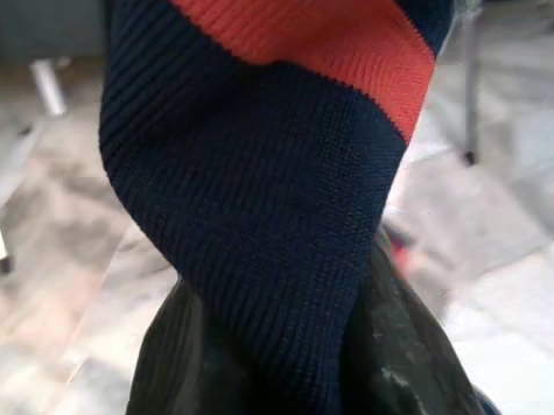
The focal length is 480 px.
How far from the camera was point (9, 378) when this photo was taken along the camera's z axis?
74.0 centimetres

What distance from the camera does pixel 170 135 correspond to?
6.1 centimetres

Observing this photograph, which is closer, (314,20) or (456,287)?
(314,20)

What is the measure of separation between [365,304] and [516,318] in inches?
35.24

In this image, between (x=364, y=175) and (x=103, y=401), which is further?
(x=103, y=401)

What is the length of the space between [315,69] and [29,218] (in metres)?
1.005

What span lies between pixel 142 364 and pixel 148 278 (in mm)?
832

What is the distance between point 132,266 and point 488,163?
79.9 cm

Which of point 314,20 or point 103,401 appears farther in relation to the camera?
point 103,401

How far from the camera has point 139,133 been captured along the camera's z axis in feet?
0.198

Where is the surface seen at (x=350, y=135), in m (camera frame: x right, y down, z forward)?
(0.010, -0.010, 0.067)

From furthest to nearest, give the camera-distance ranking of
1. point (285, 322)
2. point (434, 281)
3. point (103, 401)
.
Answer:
point (434, 281) > point (103, 401) > point (285, 322)

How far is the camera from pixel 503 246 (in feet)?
3.063

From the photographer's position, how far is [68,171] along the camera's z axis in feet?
3.326

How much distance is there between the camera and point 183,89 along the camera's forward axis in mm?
59

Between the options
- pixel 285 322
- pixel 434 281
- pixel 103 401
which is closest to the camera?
pixel 285 322

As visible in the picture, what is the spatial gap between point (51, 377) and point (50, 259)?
0.229m

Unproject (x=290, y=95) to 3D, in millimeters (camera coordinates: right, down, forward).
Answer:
(2, -16, 65)

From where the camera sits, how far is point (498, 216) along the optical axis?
0.981 metres

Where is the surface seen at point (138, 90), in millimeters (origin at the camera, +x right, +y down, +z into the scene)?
(-18, -15, 59)

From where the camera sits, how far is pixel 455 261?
907mm

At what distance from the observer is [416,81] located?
7.6 cm

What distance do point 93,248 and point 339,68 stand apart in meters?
0.908
